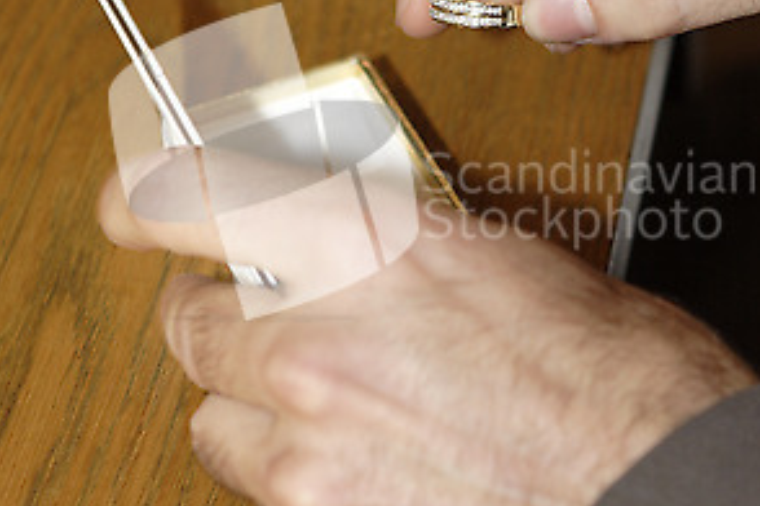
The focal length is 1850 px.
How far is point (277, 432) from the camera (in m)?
0.343
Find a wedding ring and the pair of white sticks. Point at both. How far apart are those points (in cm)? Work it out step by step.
Wedding ring: pixel (471, 11), depth ≈ 40.1 cm
Pair of white sticks: pixel (161, 94), depth ≈ 39.0 cm
Gap across the image ≈ 6.8 cm
Depth gap = 40.1 − 39.0 = 1.1 cm
Distance = √(gap across the image² + depth gap²) = √(6.8² + 1.1²) = 6.9 cm
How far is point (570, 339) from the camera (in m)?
0.341
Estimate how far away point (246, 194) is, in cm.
35.0
